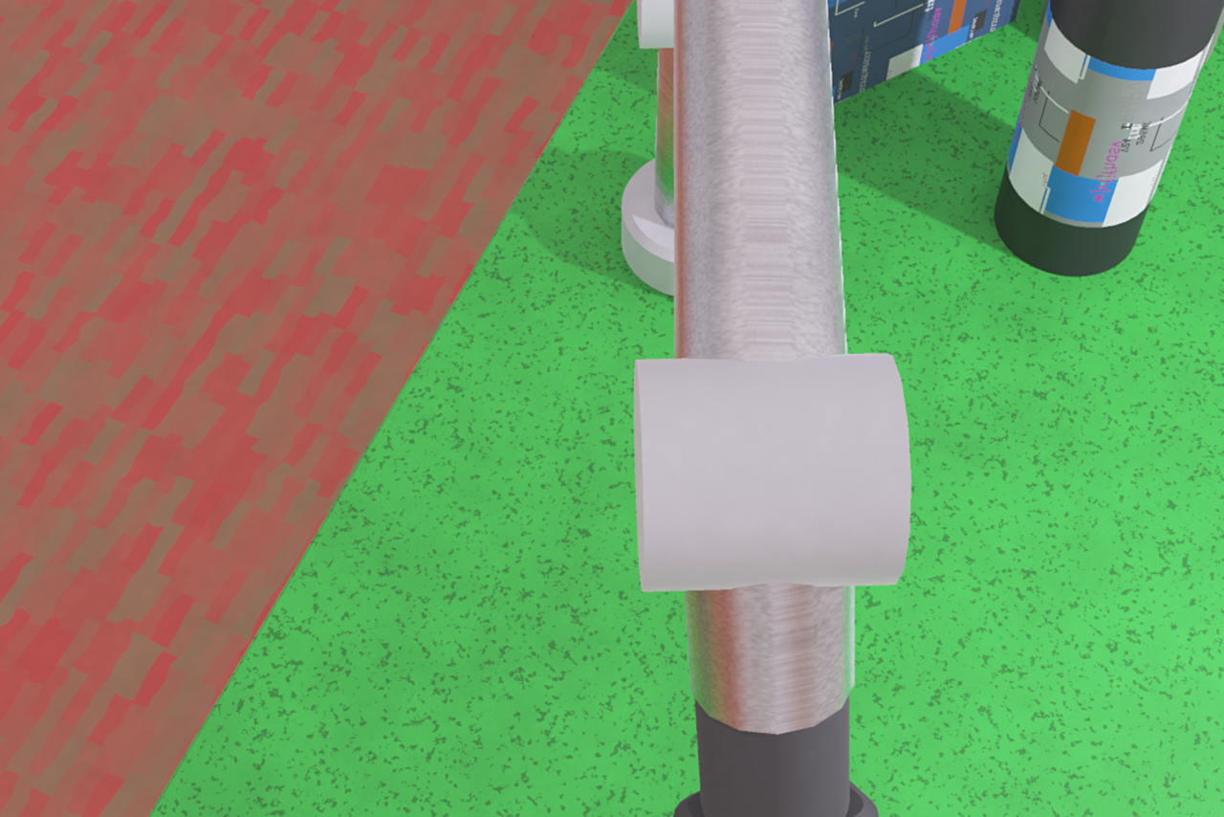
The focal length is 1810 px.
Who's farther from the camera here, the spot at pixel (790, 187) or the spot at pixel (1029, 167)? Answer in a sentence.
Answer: The spot at pixel (1029, 167) is more distant.
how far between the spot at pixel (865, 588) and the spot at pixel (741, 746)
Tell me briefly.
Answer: Straight line: 35.4 centimetres.
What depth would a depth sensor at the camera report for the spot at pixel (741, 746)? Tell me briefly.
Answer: Depth: 49.4 centimetres.
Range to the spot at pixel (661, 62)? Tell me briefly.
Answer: Roughly 83.4 centimetres from the viewpoint.
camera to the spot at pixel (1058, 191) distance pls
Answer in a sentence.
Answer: I'd say 89.6 centimetres.
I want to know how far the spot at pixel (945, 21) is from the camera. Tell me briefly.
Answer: 100.9 centimetres from the camera.
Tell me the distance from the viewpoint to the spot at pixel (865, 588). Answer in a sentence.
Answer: The spot at pixel (865, 588) sits about 83.8 centimetres away.
